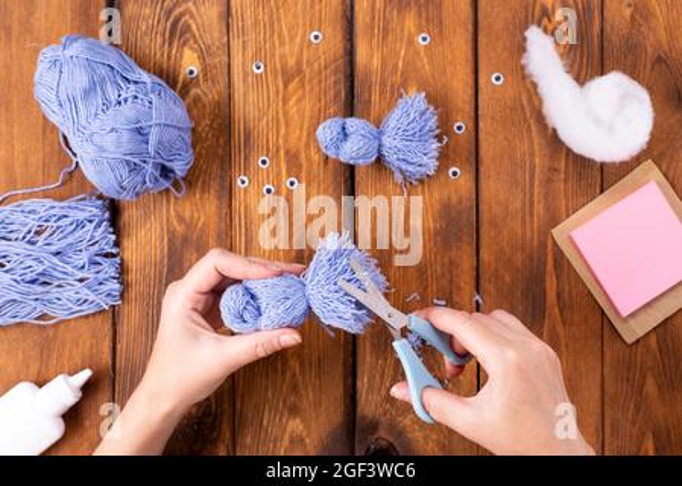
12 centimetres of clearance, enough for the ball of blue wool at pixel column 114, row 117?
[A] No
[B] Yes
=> B
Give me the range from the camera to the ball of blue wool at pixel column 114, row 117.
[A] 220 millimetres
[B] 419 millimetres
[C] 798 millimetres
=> C
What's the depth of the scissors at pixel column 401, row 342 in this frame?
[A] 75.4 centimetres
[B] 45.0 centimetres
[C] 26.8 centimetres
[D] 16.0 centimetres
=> A
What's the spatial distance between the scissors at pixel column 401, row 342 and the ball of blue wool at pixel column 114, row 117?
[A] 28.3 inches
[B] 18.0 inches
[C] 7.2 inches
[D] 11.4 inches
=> D
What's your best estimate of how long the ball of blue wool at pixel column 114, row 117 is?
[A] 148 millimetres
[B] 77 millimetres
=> A
